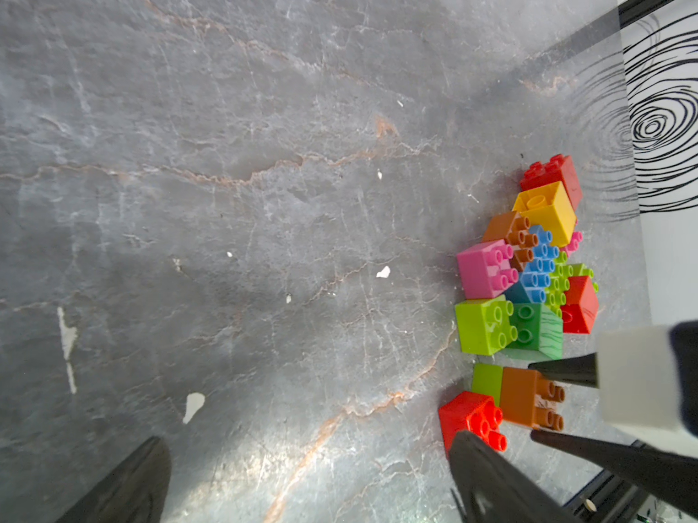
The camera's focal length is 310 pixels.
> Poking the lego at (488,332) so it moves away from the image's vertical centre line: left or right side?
Left
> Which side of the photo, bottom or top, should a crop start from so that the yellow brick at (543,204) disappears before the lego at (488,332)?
Top
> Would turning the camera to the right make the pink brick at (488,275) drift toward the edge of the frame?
No
